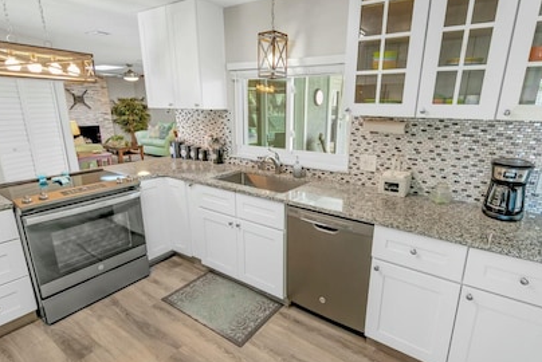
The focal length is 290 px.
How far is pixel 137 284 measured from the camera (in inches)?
103

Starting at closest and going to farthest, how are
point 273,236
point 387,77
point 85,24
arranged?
1. point 387,77
2. point 273,236
3. point 85,24

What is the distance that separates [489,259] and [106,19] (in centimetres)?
410

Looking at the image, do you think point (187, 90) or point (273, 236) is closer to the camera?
point (273, 236)

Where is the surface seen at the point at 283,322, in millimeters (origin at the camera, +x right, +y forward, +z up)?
(108, 2095, -1047)

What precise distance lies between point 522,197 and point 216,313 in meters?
2.16

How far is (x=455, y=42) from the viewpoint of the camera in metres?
1.51

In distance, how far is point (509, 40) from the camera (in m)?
1.34

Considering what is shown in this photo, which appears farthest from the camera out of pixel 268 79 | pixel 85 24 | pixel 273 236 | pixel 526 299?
pixel 85 24

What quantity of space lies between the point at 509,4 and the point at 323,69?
125 cm

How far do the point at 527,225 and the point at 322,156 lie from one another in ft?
4.84

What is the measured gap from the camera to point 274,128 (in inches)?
112

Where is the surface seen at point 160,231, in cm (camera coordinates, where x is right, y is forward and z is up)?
(-106, 287, -49)

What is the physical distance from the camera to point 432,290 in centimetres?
150

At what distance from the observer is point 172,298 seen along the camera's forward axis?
240 centimetres

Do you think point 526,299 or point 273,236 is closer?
point 526,299

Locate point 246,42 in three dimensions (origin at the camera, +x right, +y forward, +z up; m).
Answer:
(-0.22, 2.75, 1.33)

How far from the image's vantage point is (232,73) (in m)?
2.92

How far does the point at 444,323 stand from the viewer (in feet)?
4.91

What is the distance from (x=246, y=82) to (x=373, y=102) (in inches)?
60.4

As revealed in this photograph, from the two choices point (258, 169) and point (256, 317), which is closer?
point (256, 317)

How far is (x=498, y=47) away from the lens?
137cm

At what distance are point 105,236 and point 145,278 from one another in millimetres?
557
